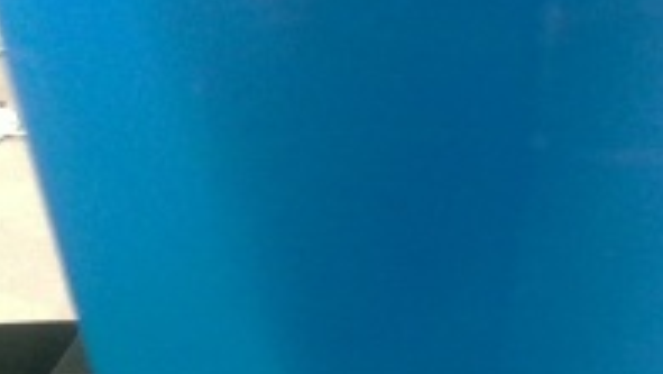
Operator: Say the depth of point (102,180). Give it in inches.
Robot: 1.8 in
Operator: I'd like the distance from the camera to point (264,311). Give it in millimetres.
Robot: 47 mm
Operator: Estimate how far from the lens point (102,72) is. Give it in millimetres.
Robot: 42 mm
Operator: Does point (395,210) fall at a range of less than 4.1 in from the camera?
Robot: yes
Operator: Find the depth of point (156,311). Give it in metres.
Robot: 0.050 m
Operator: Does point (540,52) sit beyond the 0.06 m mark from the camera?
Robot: no
